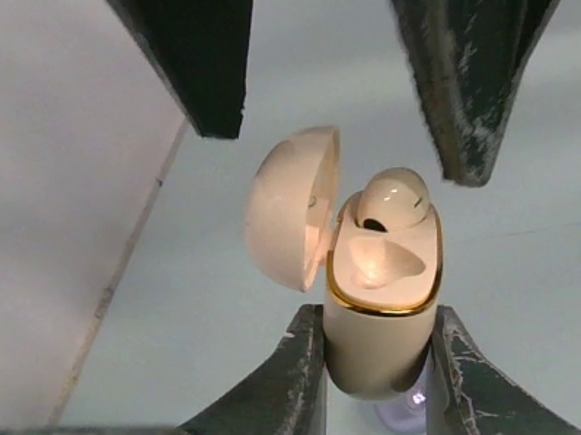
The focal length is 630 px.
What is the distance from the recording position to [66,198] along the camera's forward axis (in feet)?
2.08

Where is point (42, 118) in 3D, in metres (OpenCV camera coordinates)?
(-0.221, -0.089, 0.616)

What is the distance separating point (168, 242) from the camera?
2.085ft

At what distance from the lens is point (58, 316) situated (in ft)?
2.05

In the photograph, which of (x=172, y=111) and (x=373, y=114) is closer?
(x=373, y=114)

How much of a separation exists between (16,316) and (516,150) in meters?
0.45

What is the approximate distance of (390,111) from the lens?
1.836 feet

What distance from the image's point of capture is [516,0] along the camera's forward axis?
0.12 metres

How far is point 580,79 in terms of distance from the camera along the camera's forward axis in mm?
467

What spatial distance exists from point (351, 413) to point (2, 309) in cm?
56.4

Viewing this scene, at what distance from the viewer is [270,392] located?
0.300 ft

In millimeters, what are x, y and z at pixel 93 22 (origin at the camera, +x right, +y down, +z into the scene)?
(-187, -190, 657)

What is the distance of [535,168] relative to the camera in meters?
0.45

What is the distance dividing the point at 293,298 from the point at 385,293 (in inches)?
15.93

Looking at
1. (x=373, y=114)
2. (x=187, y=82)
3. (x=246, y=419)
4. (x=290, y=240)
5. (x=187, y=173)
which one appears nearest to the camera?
(x=246, y=419)

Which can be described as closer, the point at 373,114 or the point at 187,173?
the point at 373,114

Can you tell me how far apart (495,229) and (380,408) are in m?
0.36

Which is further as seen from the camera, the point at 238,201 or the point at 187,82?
the point at 238,201

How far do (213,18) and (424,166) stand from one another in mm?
348

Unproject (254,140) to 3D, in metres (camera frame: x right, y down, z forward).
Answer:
(-0.033, -0.076, 0.641)

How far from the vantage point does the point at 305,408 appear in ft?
0.29

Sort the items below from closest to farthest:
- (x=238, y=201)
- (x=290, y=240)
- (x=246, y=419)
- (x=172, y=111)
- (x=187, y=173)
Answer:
(x=246, y=419)
(x=290, y=240)
(x=238, y=201)
(x=187, y=173)
(x=172, y=111)

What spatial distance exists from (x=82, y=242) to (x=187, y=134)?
0.516 feet
